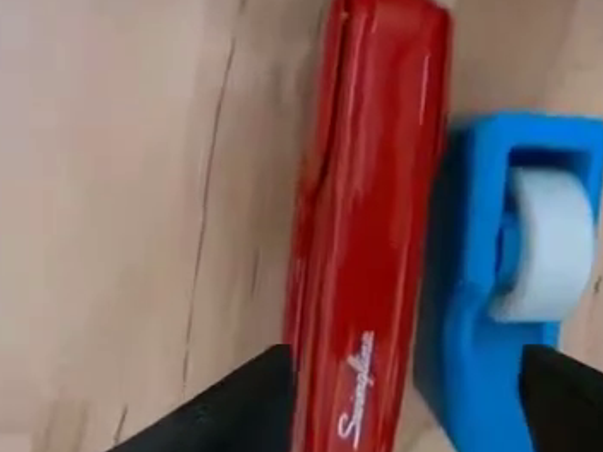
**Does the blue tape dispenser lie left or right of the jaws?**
right

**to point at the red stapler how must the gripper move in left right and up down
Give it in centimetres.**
1.0 centimeters to the left, 1.1 centimeters up

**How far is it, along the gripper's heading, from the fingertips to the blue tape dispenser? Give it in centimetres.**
6.4 centimeters

